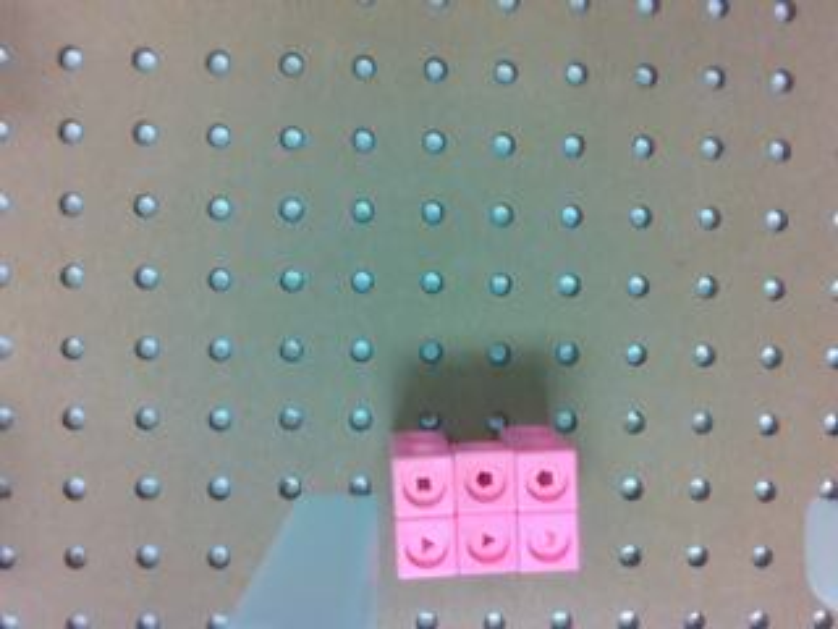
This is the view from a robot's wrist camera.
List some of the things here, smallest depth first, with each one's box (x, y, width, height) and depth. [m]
1. pink plastic block: [390, 430, 66, 89]; 0.254 m
2. pink plastic block: [500, 425, 79, 89]; 0.257 m
3. pink plastic block: [395, 516, 63, 63]; 0.257 m
4. pink plastic block: [458, 511, 61, 63]; 0.258 m
5. pink plastic block: [450, 440, 66, 74]; 0.260 m
6. pink plastic block: [519, 511, 62, 63]; 0.261 m

